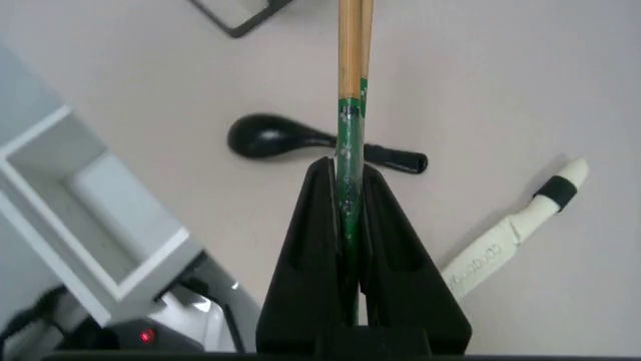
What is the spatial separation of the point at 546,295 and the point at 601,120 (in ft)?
0.753

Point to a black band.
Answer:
[555, 192]

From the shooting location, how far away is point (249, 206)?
277 millimetres

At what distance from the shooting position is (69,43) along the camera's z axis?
0.986ft

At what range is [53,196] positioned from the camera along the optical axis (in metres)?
0.568

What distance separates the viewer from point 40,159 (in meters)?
0.576

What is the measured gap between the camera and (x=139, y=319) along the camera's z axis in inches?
28.40

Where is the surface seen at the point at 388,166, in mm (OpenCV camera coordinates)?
(64, -12, 307)

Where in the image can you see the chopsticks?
(350, 90)

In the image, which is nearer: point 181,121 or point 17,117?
point 181,121

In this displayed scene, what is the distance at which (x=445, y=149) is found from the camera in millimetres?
329

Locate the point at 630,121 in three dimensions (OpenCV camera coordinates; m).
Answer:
(0.370, -0.069, 0.385)

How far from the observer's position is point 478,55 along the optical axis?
38.2 cm

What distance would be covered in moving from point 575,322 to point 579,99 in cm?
25.5

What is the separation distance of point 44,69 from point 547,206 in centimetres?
48.5

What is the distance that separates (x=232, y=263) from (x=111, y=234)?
498 mm

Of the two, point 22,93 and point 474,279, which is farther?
point 22,93

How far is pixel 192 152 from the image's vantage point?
284 mm

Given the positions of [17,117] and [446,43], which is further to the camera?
[17,117]

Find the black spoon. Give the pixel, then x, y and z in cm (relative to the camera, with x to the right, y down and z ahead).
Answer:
[299, 140], at (-1.7, -3.3, 27.9)
